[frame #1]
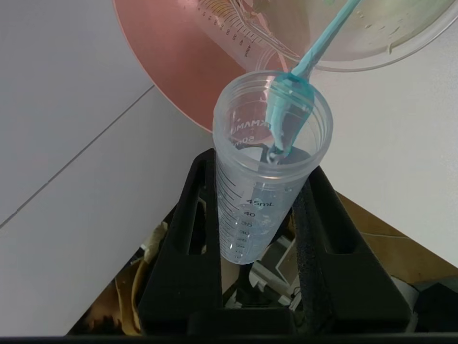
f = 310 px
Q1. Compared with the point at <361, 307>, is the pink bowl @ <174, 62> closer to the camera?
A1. no

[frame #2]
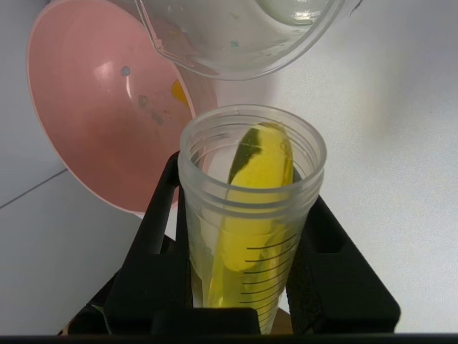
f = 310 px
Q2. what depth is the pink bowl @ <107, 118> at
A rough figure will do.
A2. approx. 27 centimeters

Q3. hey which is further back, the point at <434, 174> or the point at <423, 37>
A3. the point at <434, 174>

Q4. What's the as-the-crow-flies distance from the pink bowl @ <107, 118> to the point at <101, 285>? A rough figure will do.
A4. approx. 56 centimeters

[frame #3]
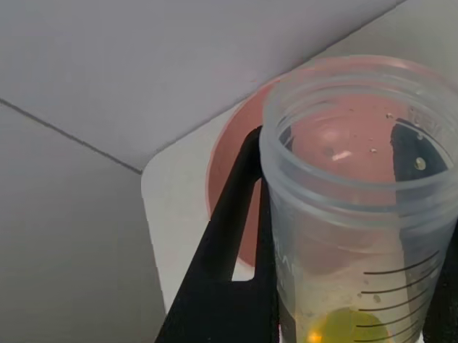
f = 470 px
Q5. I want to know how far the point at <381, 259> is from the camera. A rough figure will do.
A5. approx. 8 centimeters

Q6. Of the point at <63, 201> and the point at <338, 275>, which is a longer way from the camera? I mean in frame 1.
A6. the point at <63, 201>

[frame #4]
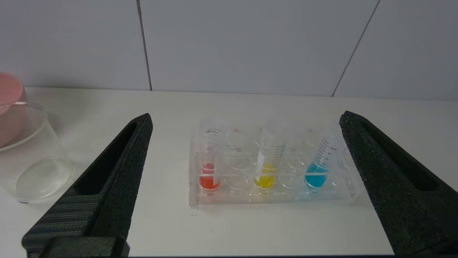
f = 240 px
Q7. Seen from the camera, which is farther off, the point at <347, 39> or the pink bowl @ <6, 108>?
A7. the point at <347, 39>

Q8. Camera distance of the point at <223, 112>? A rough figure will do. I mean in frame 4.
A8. approx. 48 centimeters

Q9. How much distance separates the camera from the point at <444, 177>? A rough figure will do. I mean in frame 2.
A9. approx. 21 centimeters

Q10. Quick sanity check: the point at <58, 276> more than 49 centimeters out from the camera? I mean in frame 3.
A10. yes

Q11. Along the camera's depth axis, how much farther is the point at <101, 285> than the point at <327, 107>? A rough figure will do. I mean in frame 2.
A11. approx. 48 centimeters

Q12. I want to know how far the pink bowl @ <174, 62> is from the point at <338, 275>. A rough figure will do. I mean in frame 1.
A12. approx. 24 centimeters

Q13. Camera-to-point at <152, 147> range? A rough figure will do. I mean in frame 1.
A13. approx. 51 centimeters

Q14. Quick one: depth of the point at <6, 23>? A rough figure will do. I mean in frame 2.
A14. approx. 24 centimeters

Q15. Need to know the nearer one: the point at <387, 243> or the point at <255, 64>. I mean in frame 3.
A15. the point at <387, 243>

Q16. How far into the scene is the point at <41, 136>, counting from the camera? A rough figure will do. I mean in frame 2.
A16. approx. 33 centimeters

